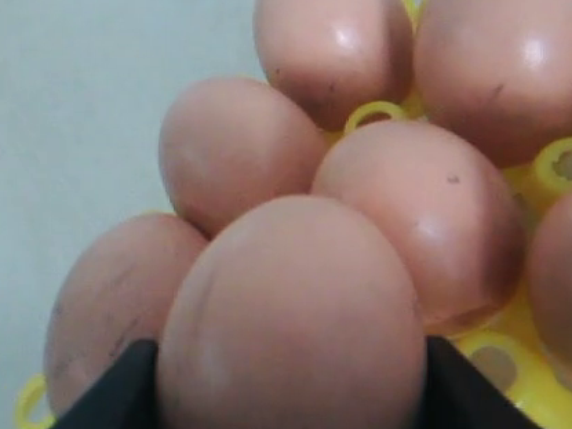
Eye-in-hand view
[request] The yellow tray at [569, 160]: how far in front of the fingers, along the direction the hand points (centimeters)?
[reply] Roughly 3.9 cm ahead of the tips.
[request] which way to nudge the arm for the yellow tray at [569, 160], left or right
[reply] Looks like right.
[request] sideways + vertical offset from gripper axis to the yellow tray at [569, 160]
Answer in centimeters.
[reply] Shift 6.1 cm right and 3.0 cm up.
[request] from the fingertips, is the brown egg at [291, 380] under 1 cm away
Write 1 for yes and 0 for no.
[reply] 0
